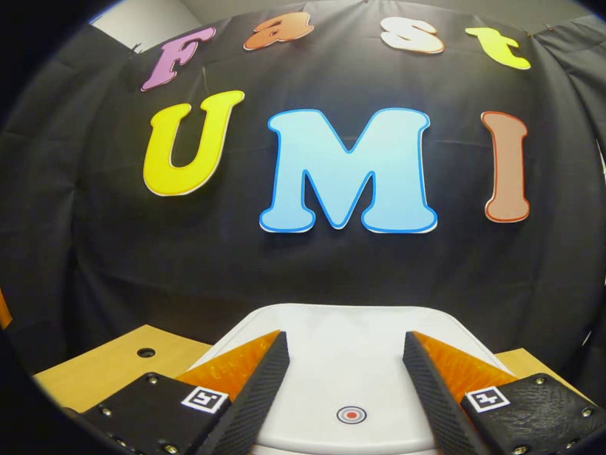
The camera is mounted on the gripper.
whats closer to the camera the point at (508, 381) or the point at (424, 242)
point at (508, 381)
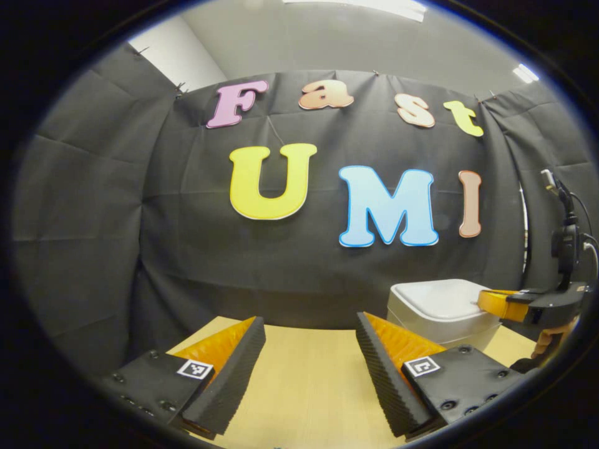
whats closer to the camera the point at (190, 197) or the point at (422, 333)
point at (422, 333)
